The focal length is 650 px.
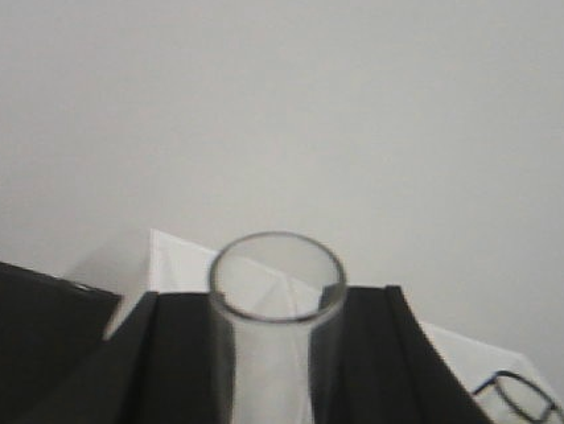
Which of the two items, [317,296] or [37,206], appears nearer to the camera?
[317,296]

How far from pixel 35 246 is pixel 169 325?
610 millimetres

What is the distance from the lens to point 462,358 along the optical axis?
74.5cm

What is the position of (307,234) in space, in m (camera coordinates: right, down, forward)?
(0.027, 0.025, 0.712)

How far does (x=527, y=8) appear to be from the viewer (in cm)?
66.4

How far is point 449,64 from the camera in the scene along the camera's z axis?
673 mm

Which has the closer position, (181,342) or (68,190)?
(181,342)

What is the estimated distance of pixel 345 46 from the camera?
2.109 feet

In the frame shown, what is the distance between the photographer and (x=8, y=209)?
0.647m

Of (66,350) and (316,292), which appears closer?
(316,292)

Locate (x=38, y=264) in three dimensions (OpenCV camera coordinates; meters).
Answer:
(-0.251, 0.055, 0.679)

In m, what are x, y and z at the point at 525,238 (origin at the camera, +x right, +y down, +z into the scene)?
(0.289, 0.031, 0.792)

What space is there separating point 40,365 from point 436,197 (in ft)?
1.455

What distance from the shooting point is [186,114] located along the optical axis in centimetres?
64.1

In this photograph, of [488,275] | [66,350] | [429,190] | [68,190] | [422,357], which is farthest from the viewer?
[488,275]

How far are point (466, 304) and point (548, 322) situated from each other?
0.124 metres

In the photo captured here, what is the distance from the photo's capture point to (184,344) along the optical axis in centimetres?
10.1

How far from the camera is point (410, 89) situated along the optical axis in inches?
26.63

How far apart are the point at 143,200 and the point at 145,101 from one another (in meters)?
0.106

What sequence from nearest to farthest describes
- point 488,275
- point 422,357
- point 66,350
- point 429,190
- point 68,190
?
point 422,357
point 66,350
point 68,190
point 429,190
point 488,275

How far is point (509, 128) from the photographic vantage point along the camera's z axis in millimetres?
721

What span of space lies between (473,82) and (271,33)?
0.738ft

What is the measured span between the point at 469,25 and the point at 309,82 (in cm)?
17.3
